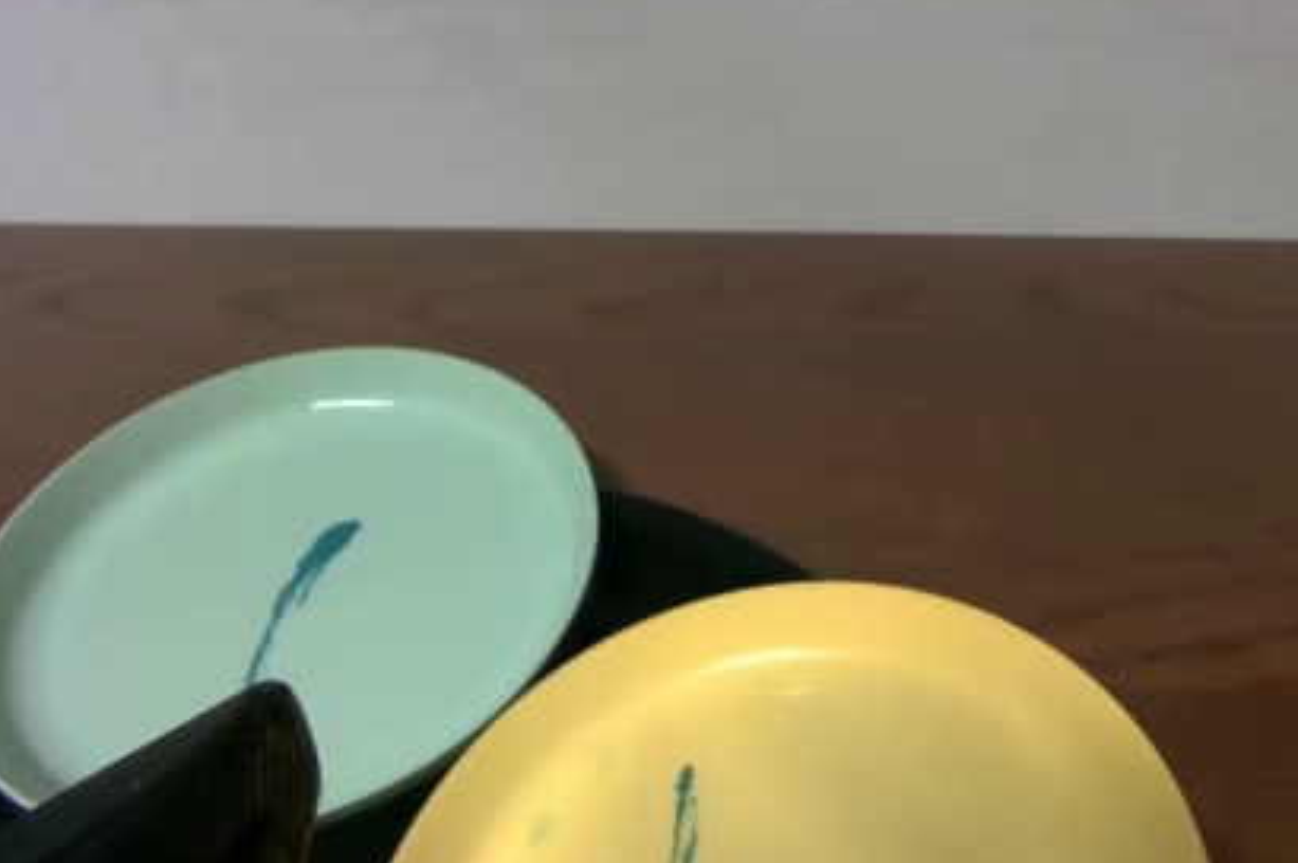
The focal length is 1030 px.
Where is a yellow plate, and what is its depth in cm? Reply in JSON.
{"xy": [823, 769], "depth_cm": 26.6}
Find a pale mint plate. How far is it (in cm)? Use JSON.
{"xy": [315, 531], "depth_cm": 33.7}
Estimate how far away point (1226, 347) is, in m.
0.494
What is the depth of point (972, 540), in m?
0.373
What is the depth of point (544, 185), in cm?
61.1
